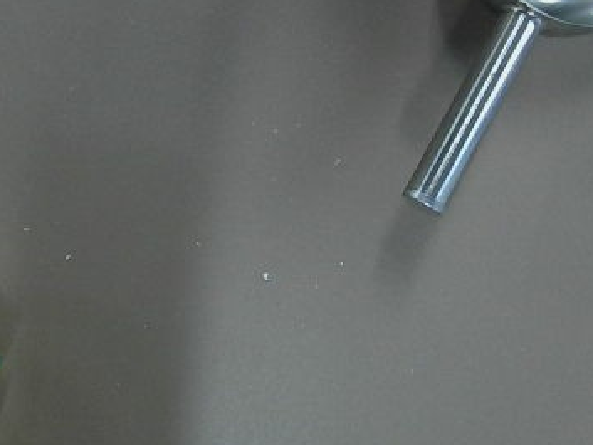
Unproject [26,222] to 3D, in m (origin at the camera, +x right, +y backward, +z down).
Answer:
(-0.133, -0.375, 0.000)

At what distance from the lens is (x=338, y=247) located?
381 mm

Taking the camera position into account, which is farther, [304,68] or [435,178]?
[304,68]

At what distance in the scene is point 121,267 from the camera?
1.240 ft

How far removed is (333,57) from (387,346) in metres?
0.142

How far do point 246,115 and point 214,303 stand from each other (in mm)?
93

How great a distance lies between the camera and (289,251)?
0.380m

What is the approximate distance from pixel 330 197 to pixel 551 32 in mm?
124

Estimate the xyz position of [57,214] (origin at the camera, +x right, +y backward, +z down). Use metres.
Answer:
(-0.117, -0.375, -0.004)

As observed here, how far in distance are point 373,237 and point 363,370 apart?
0.210ft

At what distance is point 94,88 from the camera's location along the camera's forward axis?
14.60 inches

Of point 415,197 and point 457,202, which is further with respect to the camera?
point 457,202

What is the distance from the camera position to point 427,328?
385 mm

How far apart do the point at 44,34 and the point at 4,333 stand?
0.487ft

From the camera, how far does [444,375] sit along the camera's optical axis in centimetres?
38.8

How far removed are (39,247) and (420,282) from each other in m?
0.186

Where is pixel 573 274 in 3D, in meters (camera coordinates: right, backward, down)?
(0.132, -0.386, 0.024)

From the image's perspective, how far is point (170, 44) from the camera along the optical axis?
0.370 metres

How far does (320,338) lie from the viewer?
1.260ft

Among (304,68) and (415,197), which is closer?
(415,197)

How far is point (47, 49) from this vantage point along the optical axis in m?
0.368
